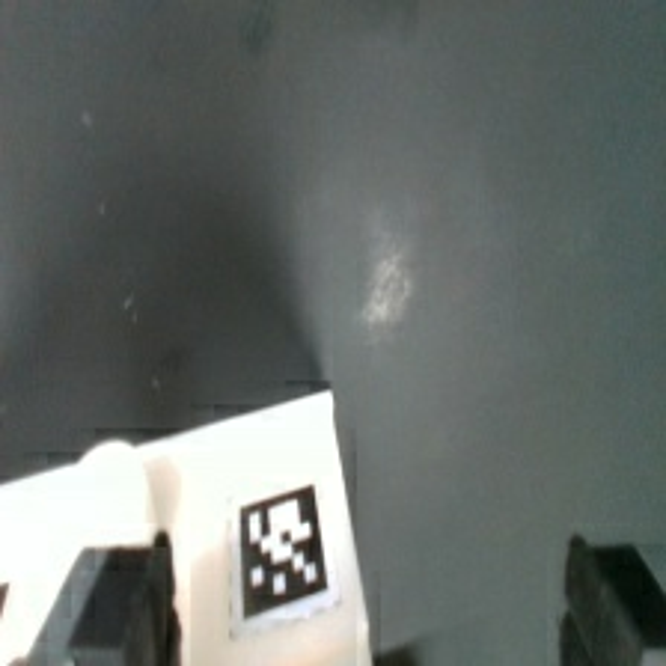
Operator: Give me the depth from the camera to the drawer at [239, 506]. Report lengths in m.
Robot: 0.127 metres.
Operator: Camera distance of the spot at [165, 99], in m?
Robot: 0.108 metres.
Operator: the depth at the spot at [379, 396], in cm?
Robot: 14.9 centimetres.
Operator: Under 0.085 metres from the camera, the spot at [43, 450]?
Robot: No.
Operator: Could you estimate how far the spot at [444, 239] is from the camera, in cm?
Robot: 13.6 centimetres.
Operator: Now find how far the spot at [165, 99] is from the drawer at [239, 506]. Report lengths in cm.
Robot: 6.1 centimetres.
